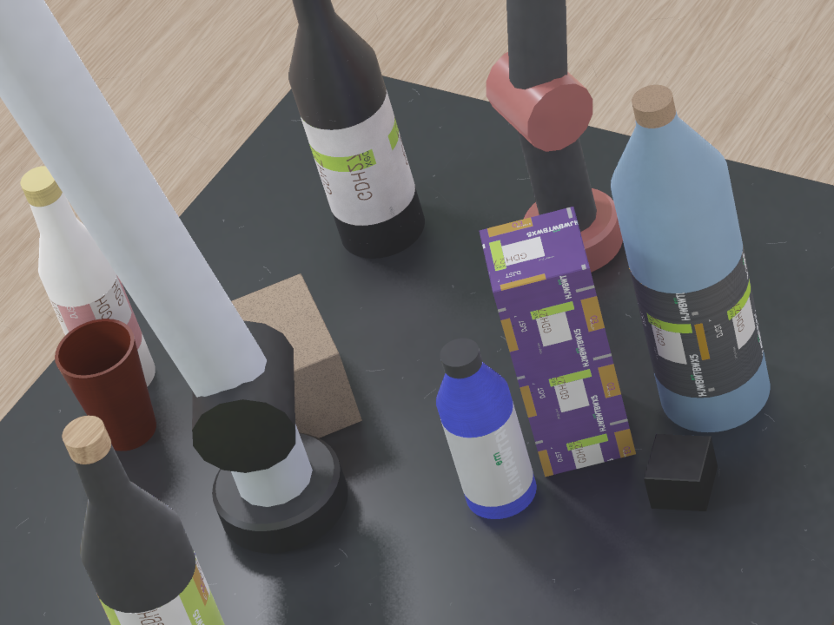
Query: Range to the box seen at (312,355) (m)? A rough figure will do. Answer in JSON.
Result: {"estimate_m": 2.3}
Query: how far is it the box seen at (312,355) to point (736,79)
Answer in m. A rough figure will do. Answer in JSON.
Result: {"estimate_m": 1.4}
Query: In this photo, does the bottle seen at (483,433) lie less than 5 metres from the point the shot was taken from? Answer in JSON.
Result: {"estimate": true}
